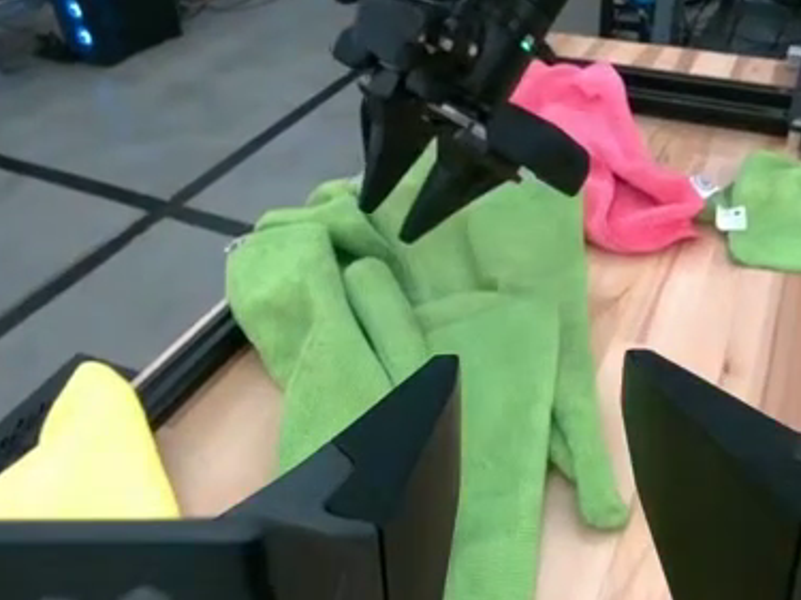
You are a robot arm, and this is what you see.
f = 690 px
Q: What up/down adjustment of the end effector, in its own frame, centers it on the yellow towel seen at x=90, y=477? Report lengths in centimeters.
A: down 16.7
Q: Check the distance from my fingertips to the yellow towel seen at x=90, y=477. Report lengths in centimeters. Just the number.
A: 33.0
